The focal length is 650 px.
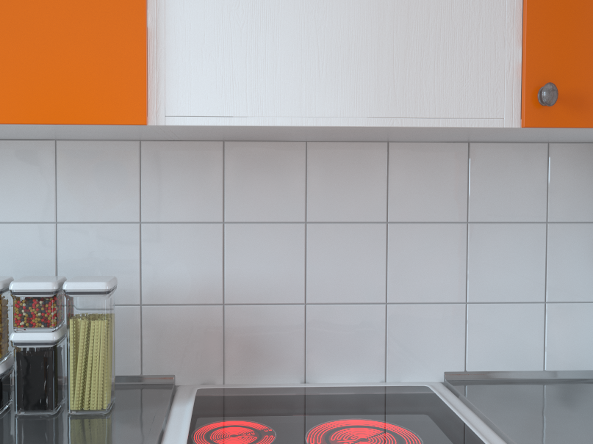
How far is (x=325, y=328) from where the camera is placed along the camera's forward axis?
1502mm

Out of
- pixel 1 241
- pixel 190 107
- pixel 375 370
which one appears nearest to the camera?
pixel 190 107

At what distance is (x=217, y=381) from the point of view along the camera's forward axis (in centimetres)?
148

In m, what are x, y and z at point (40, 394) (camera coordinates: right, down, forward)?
(-0.50, 0.33, 1.24)

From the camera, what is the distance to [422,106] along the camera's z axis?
1.14 m

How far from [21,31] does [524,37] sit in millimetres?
857

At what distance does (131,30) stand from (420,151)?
2.37 feet

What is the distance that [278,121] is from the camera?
3.68 ft

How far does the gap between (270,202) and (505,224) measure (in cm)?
55

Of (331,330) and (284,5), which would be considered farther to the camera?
(331,330)

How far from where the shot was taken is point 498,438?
3.90 ft

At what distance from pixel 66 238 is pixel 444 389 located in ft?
2.98

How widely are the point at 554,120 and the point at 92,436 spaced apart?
0.98 meters

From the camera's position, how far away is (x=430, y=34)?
3.74 ft

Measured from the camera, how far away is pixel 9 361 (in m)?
1.28

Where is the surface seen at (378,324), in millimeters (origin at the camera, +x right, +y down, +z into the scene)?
(187, 236, 1513)

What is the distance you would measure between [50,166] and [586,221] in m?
1.23

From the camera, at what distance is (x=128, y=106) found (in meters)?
1.08

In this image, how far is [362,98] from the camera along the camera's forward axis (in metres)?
1.13

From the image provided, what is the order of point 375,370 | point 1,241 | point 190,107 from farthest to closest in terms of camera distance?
point 375,370
point 1,241
point 190,107

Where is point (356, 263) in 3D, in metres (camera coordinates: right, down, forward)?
(0.14, 0.10, 1.50)

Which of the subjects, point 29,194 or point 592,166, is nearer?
point 29,194
